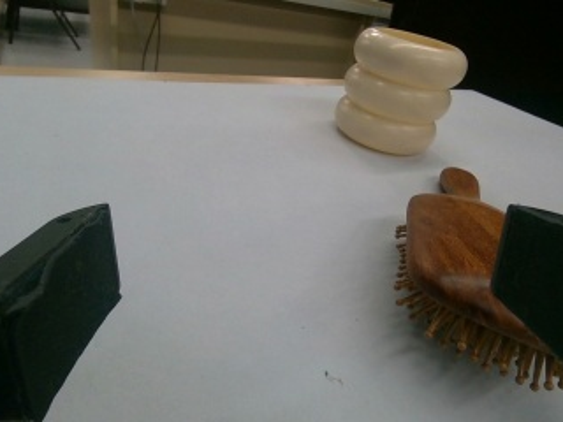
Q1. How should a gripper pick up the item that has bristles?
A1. Grip it firmly by its smooth wooden body or handle, keeping clear of the bristles.

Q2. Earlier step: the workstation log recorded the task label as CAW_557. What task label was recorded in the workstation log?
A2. The recorded task label was CAW_557.

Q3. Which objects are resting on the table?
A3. A wooden brush and a cream ringed container

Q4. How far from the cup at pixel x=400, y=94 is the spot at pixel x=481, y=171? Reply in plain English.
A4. Going straight from the spot at pixel x=481, y=171 to the cup at pixel x=400, y=94 covers 12.8cm.

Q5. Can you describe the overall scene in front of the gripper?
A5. Two dark gripper fingers reach over a white tabletop. A wooden brush lies bristles down on the right, and a glossy cream-colored object with stacked rounded rings stands behind it. Beyond the table edge, part of a room is visible, including some dark chair-like legs.

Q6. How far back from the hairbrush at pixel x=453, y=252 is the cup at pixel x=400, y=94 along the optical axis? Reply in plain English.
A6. The extra depth of the cup at pixel x=400, y=94 over the hairbrush at pixel x=453, y=252 is 16.4cm.

